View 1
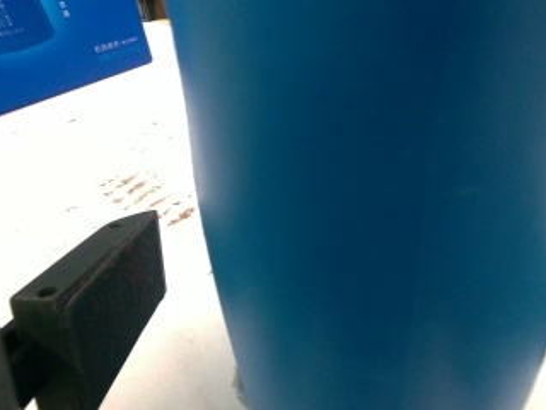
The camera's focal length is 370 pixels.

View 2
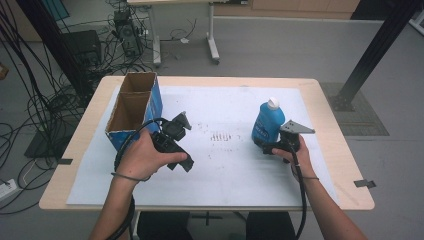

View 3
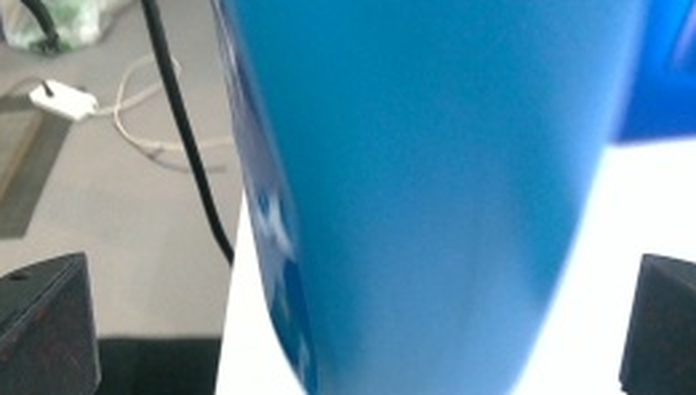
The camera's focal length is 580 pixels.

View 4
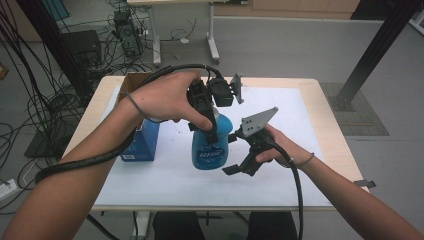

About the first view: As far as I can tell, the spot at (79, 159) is 25.5 centimetres from the camera.
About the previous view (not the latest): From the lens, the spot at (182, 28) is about 205.8 centimetres away.
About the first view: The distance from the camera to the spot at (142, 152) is 25.2 centimetres.
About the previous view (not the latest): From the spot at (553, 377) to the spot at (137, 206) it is 132.1 centimetres.
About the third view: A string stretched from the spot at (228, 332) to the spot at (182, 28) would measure 197.3 centimetres.
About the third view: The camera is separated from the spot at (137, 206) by 141.8 centimetres.
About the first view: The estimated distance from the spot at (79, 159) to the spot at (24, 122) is 10.9 centimetres.
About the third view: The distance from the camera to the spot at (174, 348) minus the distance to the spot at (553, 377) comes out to 18.2 centimetres.
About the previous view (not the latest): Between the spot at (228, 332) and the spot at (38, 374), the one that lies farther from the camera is the spot at (228, 332).
